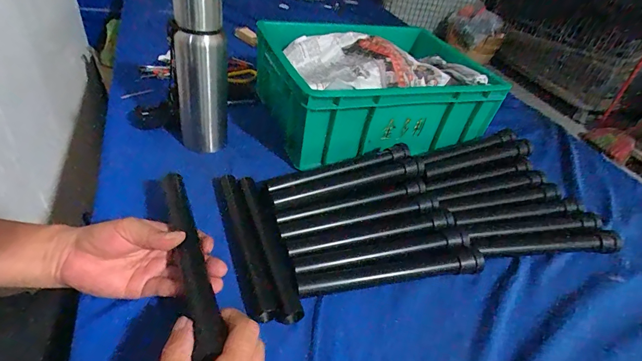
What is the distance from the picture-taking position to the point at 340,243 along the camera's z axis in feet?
1.467

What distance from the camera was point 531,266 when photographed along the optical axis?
476 mm

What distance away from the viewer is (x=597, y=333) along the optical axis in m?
0.420

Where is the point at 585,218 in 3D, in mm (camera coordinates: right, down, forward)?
(422, 60, 552)

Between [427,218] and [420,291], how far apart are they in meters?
0.118

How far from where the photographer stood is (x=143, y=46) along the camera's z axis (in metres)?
1.468

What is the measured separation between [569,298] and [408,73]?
1.354 ft

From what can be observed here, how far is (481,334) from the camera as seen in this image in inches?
15.57

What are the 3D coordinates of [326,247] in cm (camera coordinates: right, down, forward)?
(0.7, 8.5, 43.9)

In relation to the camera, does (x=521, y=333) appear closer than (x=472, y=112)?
Yes

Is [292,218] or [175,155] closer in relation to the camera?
[292,218]

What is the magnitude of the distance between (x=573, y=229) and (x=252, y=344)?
522mm

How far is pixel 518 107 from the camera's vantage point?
92.1cm

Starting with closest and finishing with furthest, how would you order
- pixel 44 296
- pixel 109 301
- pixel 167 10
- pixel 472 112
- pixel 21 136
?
pixel 109 301 → pixel 44 296 → pixel 472 112 → pixel 21 136 → pixel 167 10

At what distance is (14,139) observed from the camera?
0.781 metres

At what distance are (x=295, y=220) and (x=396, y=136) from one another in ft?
0.851

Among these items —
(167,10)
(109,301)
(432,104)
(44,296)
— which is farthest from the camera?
(167,10)

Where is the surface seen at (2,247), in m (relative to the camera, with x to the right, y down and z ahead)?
(-0.300, 0.063, 0.326)

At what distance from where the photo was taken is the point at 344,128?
21.73 inches

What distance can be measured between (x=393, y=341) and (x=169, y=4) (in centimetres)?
147.7

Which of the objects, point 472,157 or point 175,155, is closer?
point 175,155

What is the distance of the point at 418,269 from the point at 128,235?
334 millimetres

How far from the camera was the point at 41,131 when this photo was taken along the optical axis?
0.892 metres
